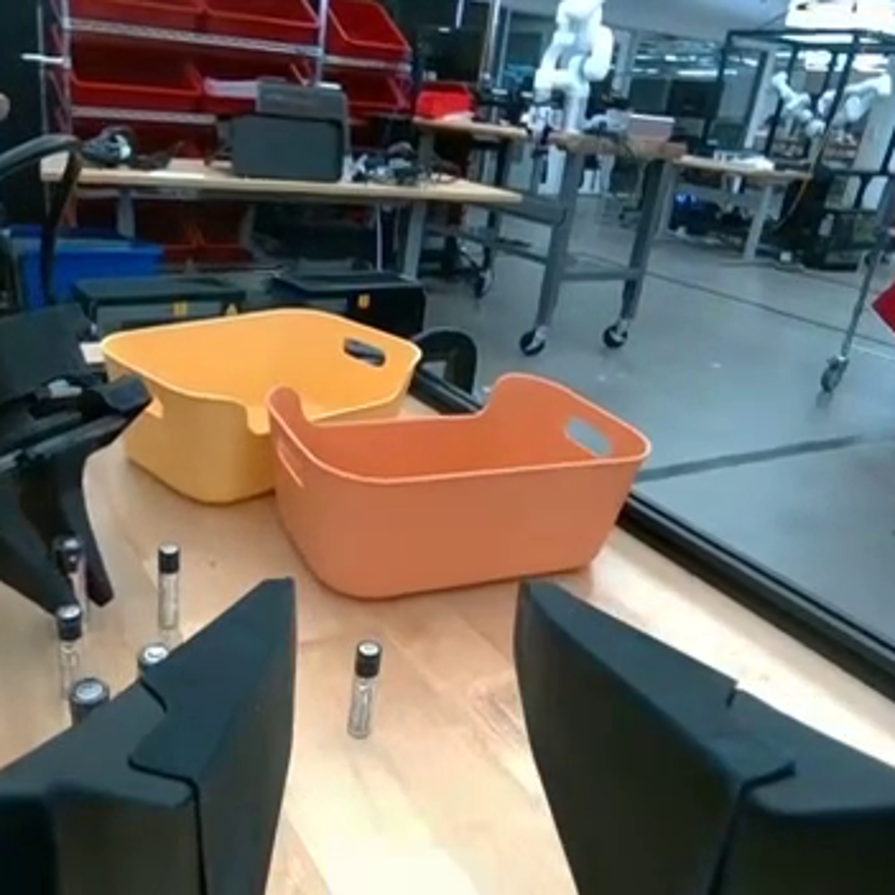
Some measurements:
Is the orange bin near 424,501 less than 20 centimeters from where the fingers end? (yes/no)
no
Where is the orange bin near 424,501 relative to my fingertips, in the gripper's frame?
3.5 centimeters to the right, 10.9 centimeters down, 28.9 centimeters forward
